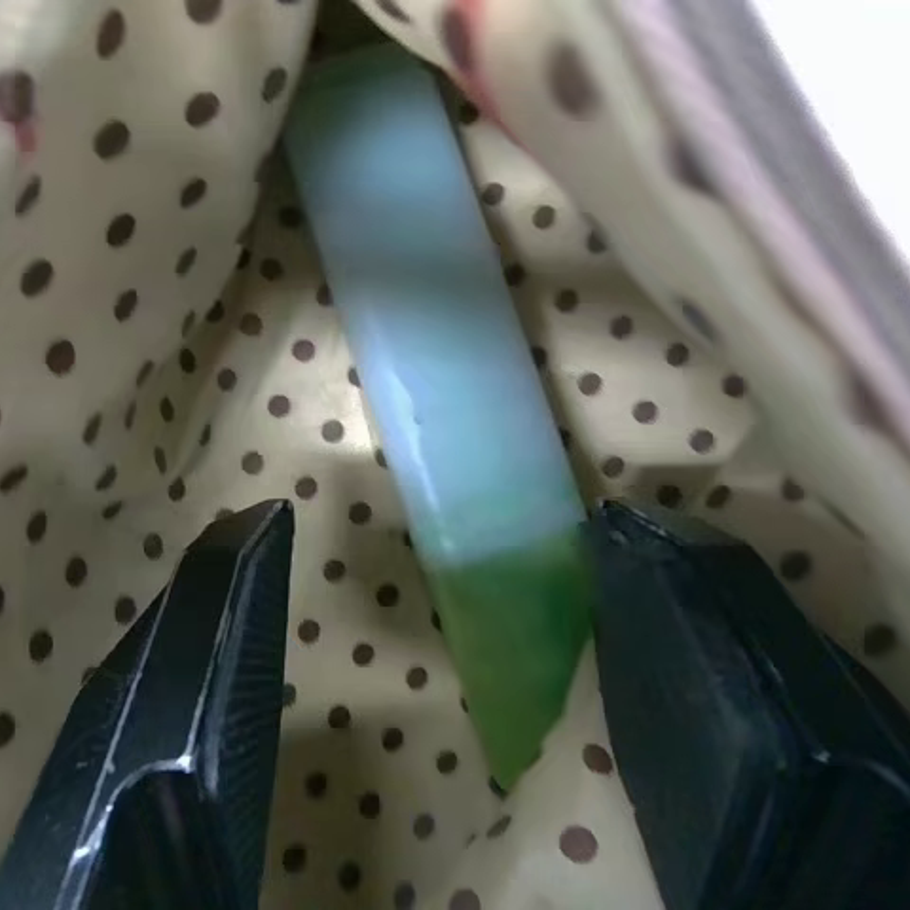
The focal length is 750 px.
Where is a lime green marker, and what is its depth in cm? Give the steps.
Position in the image: (425, 382)
Opposite edges: (379, 437), (541, 383)
Size in the image = √((541 − 379)² + (437 − 383)²) = 171 px
Real size ≈ 2.4 cm
Distance = focal length × real size / size in the image = 750 × 2.4 / 171 = 10.5 cm
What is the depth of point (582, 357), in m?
0.115
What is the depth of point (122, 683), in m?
0.066
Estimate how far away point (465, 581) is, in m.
0.107
